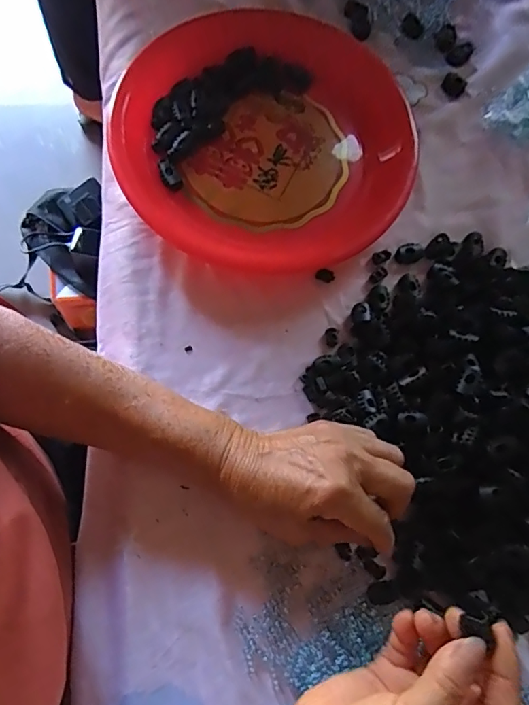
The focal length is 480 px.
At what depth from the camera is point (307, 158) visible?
46.7 centimetres

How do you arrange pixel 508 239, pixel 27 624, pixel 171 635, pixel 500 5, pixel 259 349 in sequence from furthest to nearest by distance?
1. pixel 500 5
2. pixel 508 239
3. pixel 259 349
4. pixel 171 635
5. pixel 27 624

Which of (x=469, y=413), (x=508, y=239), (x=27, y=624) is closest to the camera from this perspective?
(x=27, y=624)

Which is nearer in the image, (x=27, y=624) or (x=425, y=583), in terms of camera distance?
(x=27, y=624)

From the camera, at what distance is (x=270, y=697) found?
1.036 feet

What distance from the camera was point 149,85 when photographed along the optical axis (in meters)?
0.45

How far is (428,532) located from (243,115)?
38.9cm

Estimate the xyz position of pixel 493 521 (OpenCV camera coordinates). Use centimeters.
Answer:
(16.3, 12.5, 35.3)

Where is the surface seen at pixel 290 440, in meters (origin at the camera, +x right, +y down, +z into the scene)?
(0.017, 0.064, 0.334)

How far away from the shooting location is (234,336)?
405mm

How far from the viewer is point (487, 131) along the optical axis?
0.50 metres

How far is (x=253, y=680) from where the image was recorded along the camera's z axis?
319 millimetres

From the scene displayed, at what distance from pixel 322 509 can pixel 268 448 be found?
0.182ft

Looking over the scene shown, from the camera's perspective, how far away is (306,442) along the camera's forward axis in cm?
32.8

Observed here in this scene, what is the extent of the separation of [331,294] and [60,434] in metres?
0.25

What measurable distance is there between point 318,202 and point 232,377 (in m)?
0.18

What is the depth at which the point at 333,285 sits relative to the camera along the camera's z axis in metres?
0.43

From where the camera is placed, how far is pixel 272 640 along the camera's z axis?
327 millimetres

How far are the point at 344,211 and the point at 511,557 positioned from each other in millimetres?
305

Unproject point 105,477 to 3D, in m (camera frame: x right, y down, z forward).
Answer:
(-0.124, 0.099, 0.355)

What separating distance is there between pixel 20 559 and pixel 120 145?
13.31 inches

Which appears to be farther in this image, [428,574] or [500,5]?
[500,5]

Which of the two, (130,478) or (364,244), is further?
(364,244)
